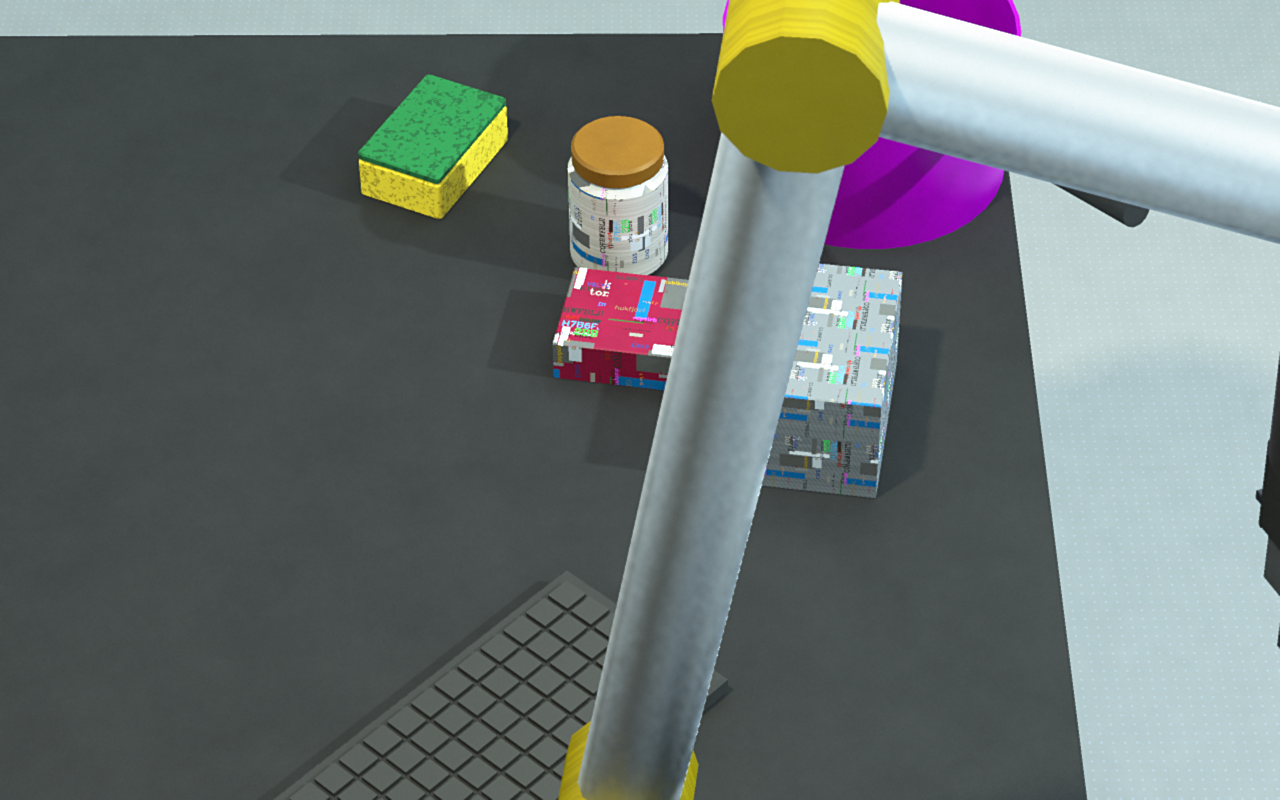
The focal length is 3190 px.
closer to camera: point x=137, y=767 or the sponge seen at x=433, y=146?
Point x=137, y=767, I think.
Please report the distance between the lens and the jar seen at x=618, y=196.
The camera is 6.8 feet from the jar seen at x=618, y=196.
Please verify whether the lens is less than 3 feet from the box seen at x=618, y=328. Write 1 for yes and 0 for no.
0
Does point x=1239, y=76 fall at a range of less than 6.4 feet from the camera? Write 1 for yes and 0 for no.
0
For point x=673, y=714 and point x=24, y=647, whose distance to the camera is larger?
Point x=24, y=647 is the farther one.
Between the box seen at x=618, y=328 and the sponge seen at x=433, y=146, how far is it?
Estimated: 0.7 feet.
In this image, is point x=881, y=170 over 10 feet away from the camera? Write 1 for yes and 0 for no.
0
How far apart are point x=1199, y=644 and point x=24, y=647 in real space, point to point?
Straight line: 4.5 feet.
